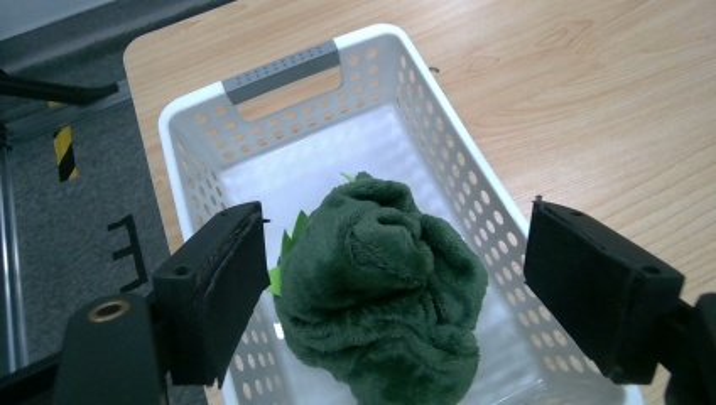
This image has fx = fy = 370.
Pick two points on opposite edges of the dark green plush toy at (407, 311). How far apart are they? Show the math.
True size ≈ 11.4 cm
Opposite edges: (300, 235), (476, 361)
Apparent size = √((476 − 300)² + (361 − 235)²) = 216 px
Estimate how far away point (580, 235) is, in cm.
7.9
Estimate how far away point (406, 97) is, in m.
0.275
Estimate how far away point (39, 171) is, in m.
1.006
